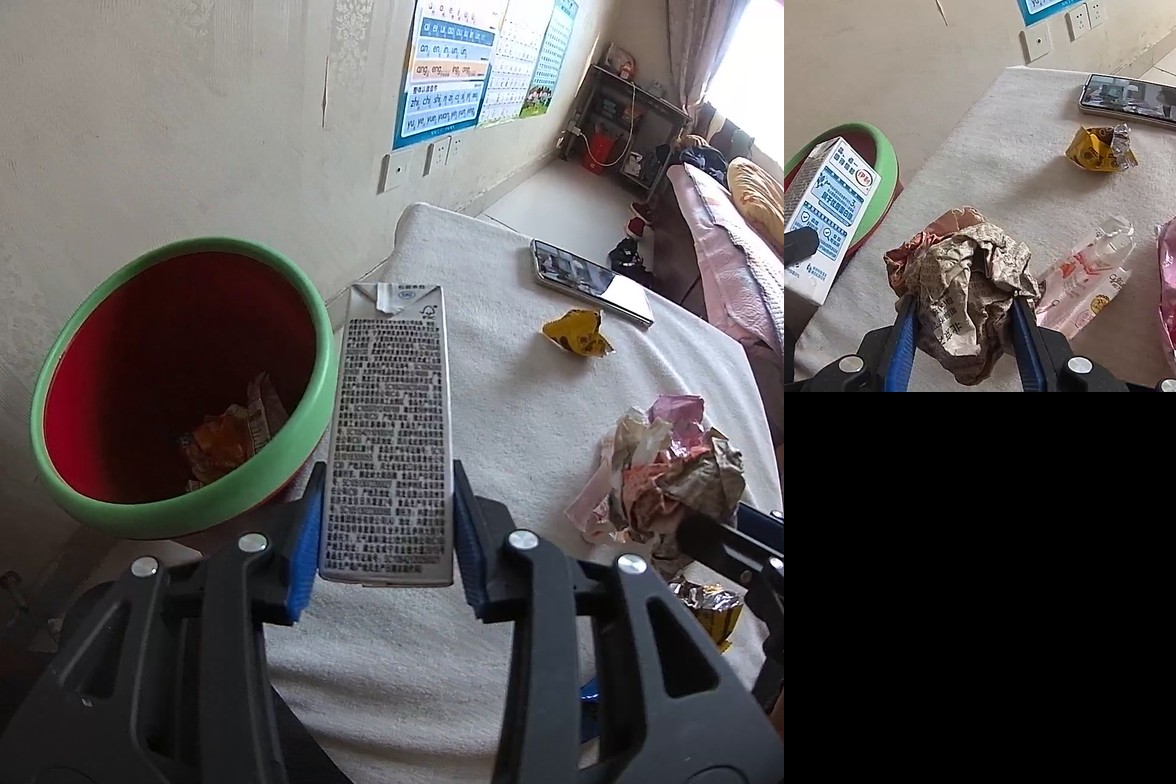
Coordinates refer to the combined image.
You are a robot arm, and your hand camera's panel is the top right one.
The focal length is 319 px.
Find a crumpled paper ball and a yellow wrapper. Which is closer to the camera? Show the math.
Crumpled paper ball: pixel (967, 293), depth: about 10.5 cm
Yellow wrapper: pixel (1100, 149), depth: about 25.1 cm
Compare the depths: 10.5 < 25.1
Closer to the camera: crumpled paper ball
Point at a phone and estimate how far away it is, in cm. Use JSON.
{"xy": [1149, 105], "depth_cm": 28.3}
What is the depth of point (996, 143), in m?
0.335
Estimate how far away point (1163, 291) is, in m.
0.163
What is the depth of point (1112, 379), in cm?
6.7
